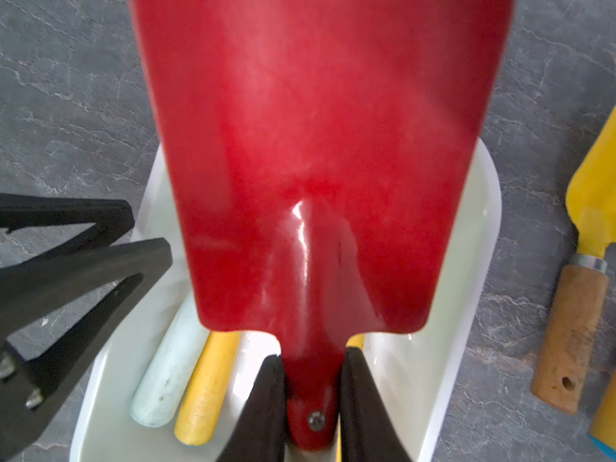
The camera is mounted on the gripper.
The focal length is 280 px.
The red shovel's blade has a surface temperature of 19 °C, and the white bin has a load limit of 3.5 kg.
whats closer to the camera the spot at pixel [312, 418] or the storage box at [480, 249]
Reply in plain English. In the comparison between the spot at pixel [312, 418] and the storage box at [480, 249], the closer to the camera is the spot at pixel [312, 418].
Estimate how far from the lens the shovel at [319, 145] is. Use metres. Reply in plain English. The shovel at [319, 145] lies at roughly 0.064 m from the camera.
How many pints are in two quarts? Four pints
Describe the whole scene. A red metal shovel is held by black gripper fingers above a white bin with rounded corners. Inside the bin are yellow and pale cylindrical objects. To the right, a yellow tool with a wooden handle lies on a dark grey, stone-patterned surface.
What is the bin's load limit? The bin's load limit is 3.5 kg.
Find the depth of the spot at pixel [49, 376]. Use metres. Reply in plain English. The camera is separated from the spot at pixel [49, 376] by 0.111 m.
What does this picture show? A black gripper holds a red shovel over a white bin, with a yellow tool with a wooden handle lying nearby on a dark grey surface.
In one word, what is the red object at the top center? Shovel
